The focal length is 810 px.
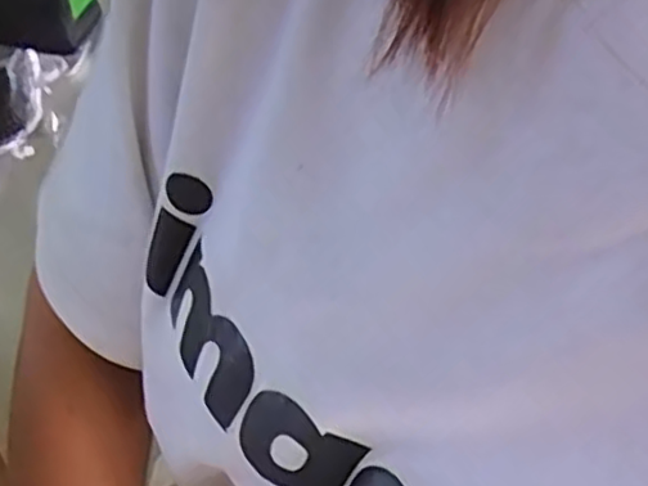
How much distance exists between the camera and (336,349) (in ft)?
0.723

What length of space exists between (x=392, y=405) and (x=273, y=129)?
83mm

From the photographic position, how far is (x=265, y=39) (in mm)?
230

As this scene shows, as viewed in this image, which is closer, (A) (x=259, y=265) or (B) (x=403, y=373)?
(B) (x=403, y=373)

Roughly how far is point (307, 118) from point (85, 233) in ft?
0.403

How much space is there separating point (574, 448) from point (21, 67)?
0.655 m

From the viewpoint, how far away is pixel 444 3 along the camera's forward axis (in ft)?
0.612

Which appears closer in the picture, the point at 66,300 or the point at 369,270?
the point at 369,270

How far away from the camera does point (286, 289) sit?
0.230 m

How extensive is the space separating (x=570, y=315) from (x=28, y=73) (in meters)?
0.642

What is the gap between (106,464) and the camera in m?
0.328

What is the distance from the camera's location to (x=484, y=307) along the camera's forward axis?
197 millimetres

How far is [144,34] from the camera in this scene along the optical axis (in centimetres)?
26.0

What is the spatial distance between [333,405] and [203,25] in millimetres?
114

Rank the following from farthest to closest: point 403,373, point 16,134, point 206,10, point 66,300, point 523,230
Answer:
1. point 16,134
2. point 66,300
3. point 206,10
4. point 403,373
5. point 523,230

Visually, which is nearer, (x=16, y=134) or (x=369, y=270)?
(x=369, y=270)

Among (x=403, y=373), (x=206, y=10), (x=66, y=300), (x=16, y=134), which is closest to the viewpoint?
(x=403, y=373)

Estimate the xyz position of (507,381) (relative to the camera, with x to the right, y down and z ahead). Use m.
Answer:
(0.042, 0.033, 0.194)

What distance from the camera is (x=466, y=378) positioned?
200mm

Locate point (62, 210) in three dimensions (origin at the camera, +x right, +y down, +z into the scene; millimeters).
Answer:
(-105, -13, 315)

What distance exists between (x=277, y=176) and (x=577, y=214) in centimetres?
8.5

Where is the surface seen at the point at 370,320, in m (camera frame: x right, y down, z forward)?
(0.012, 0.021, 0.214)

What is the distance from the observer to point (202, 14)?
235mm
